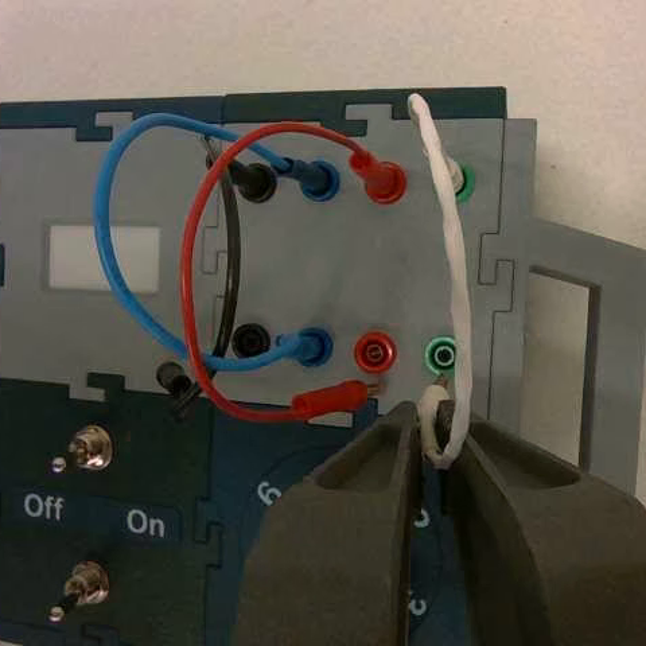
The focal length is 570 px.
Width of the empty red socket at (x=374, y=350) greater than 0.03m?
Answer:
No
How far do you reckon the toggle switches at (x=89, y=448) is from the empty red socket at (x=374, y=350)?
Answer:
Roughly 11.5cm.
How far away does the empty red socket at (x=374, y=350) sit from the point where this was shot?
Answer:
About 19.4cm from the camera.
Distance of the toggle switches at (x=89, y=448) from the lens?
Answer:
Approximately 21.3cm.
